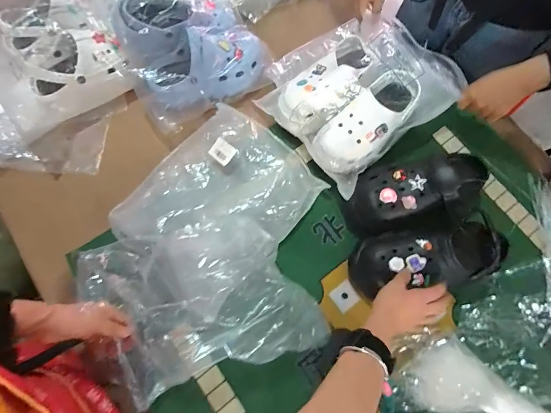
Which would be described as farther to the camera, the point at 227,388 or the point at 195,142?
the point at 195,142

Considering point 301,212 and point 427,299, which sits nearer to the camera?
point 427,299

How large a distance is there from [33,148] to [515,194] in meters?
1.025

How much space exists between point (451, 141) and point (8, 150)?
0.940m

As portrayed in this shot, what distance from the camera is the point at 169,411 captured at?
0.555 meters

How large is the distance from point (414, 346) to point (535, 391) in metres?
0.218

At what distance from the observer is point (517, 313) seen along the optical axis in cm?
57.4

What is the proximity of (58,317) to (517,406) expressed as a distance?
74.4 cm

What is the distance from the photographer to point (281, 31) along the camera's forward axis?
33.71 inches

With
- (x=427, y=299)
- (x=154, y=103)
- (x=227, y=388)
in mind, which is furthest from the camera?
(x=154, y=103)

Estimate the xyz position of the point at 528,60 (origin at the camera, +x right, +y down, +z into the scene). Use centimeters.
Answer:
(44.7, -25.8, 54.8)

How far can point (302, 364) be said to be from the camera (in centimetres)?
56.5

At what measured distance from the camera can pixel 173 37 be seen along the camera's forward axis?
2.044 feet

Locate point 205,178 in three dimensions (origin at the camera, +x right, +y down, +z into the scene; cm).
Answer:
(-13.8, -5.7, 63.4)

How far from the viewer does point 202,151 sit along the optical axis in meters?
0.651

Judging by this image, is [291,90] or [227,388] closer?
[227,388]

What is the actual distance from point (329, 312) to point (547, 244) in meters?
0.461

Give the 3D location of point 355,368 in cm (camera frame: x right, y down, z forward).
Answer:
(8.9, 18.0, 36.2)

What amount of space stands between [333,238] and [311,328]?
0.198 metres

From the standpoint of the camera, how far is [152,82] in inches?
24.42

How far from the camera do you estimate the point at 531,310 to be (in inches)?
22.53

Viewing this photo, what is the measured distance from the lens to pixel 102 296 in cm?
47.3

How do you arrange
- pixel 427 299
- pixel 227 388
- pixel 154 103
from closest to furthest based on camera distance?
pixel 427 299, pixel 227 388, pixel 154 103
